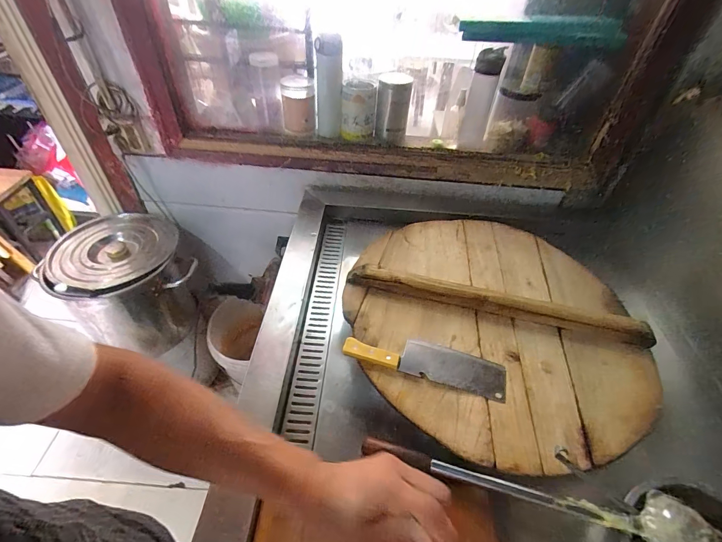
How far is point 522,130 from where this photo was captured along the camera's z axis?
89.7cm

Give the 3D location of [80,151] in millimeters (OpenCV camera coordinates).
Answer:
(-796, -340, 1014)

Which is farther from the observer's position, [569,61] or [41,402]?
[569,61]

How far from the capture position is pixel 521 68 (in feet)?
2.600

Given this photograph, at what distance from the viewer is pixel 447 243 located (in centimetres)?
81.7

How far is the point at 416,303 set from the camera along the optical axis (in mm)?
696

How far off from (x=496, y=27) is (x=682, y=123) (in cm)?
46.3

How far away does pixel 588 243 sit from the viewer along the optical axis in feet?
3.153

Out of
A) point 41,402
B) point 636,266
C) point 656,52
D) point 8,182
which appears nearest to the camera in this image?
point 41,402

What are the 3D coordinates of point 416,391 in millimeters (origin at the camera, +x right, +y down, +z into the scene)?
(88, 190, 564)

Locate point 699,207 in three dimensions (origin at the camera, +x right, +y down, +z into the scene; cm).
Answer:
(77.4, -14.6, 81.8)

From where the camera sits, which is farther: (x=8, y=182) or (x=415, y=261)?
(x=8, y=182)

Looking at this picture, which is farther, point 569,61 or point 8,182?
point 8,182

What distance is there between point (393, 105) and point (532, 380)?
716 mm

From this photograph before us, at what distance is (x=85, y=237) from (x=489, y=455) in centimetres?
116.4

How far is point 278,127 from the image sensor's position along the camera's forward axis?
96.0 cm

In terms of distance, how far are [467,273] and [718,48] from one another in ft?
2.074

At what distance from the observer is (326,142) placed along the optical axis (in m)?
0.933

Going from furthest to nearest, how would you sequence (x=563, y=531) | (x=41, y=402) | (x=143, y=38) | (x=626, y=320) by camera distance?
(x=143, y=38) > (x=626, y=320) > (x=563, y=531) > (x=41, y=402)

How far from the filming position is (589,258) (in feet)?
3.176

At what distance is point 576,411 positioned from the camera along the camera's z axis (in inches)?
22.03

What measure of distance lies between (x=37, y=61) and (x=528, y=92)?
1162mm

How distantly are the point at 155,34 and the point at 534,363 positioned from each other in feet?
3.463
